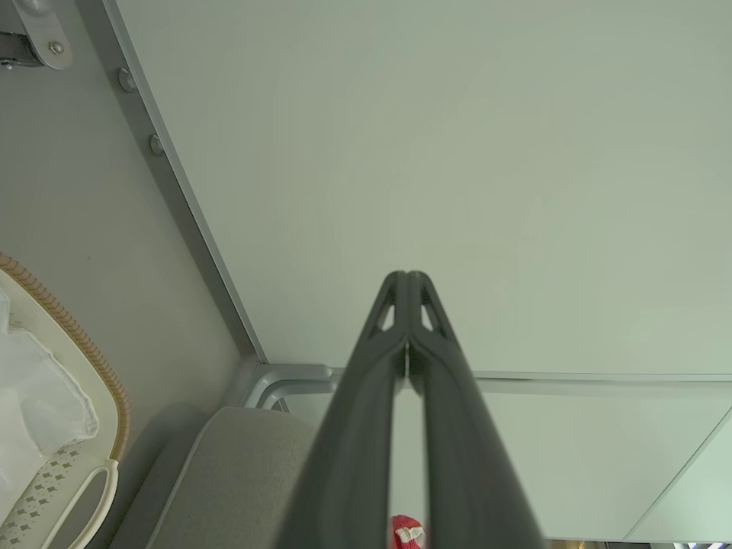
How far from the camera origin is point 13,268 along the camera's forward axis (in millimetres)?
332

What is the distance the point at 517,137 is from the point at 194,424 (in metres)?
0.80

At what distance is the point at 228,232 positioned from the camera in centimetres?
69.7

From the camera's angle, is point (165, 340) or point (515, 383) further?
point (515, 383)

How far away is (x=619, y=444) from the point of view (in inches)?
35.78

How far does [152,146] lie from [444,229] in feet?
1.73

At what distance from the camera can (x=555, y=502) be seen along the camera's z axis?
1143 mm

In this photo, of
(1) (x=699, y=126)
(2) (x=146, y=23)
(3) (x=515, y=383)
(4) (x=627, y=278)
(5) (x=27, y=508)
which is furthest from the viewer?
(3) (x=515, y=383)

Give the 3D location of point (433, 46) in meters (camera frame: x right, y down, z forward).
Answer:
(0.087, -0.293, 0.459)

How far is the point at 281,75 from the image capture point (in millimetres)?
515

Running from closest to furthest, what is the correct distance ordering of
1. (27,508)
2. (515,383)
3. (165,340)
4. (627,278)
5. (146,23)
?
(27,508)
(146,23)
(627,278)
(165,340)
(515,383)

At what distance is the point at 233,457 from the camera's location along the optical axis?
2.001 ft

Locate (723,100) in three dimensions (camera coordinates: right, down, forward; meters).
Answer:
(0.460, -0.225, 0.420)

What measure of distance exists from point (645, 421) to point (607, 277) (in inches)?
18.66

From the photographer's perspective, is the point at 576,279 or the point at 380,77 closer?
the point at 380,77

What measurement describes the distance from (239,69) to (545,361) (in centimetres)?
78.2

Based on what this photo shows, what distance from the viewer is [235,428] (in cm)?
65.7

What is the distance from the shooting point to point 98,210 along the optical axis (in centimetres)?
57.4

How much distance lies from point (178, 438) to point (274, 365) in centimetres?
27.4

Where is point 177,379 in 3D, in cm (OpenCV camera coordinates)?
(-35.6, 20.0, 74.4)

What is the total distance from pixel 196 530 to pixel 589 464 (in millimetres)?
977

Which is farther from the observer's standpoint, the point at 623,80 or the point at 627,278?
the point at 627,278

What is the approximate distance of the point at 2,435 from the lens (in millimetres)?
397
